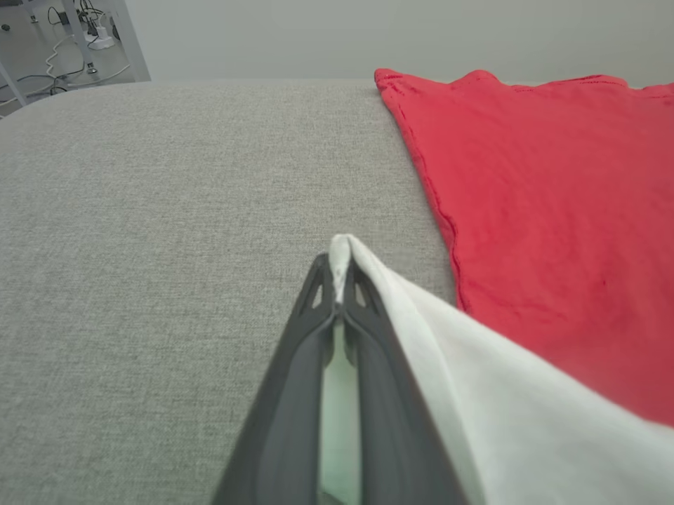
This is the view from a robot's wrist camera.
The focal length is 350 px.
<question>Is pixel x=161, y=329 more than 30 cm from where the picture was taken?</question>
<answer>nope</answer>
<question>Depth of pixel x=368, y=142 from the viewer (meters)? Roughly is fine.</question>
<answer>0.24 m</answer>
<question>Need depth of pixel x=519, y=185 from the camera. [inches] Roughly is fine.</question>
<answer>8 in</answer>
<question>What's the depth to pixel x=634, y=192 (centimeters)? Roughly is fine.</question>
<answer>21 cm</answer>
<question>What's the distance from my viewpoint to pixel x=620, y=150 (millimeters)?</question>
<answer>241 mm</answer>
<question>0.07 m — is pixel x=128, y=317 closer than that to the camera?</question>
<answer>nope</answer>
